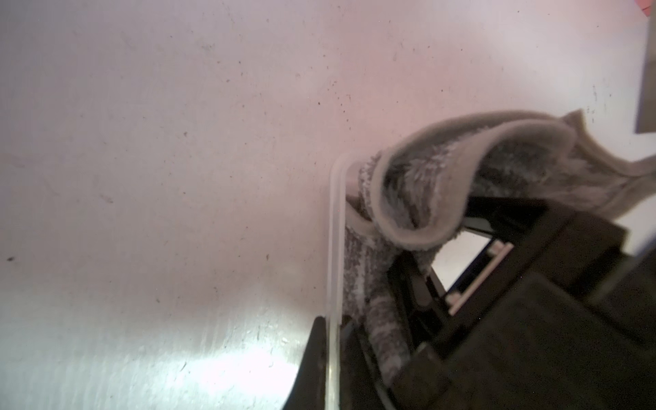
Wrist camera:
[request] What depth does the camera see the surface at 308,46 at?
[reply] About 12.9 cm
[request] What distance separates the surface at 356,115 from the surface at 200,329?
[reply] About 13.6 cm
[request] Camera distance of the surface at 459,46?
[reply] About 17.6 cm
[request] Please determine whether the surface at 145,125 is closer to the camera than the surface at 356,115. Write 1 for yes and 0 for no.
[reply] 1
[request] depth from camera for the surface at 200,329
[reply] About 10.9 cm
